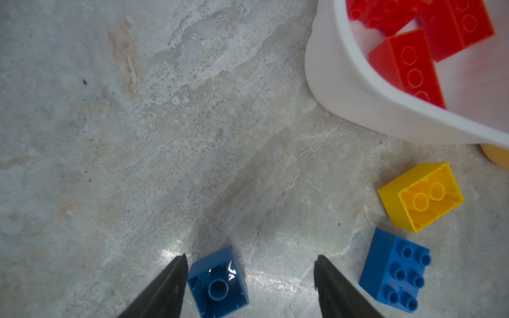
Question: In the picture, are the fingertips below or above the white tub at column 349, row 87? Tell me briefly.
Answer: The fingertips appear below the white tub at column 349, row 87 in the picture.

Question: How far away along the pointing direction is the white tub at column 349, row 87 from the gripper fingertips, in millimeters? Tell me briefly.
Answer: Around 44mm to go.

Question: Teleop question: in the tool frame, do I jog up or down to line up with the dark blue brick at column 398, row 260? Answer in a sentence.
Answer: In gripper coordinates, pointing straight at the dark blue brick at column 398, row 260 requires the gripper to move down.

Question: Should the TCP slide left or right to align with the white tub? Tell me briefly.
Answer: Should be right.

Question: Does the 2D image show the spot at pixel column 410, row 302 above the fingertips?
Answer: No.

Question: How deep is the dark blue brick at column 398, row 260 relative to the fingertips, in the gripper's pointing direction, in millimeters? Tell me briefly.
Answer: Around 26mm to go.

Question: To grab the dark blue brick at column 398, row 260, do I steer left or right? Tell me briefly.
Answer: Easy: right.

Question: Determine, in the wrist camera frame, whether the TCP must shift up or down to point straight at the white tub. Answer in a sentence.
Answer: It has to go up to point at the white tub.

